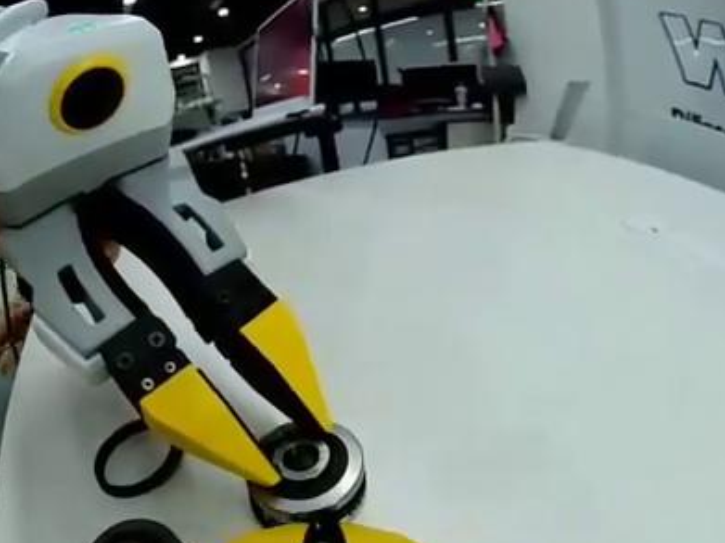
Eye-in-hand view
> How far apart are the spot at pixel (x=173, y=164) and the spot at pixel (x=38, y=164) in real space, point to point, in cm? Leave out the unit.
6.2
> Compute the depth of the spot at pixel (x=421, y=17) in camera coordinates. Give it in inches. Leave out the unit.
116.7
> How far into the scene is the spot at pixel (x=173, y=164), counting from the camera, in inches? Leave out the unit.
5.8
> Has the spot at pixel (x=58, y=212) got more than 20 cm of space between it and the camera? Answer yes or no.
no
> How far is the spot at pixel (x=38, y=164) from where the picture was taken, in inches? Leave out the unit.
3.5
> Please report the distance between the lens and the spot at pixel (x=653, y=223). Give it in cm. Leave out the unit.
37.4
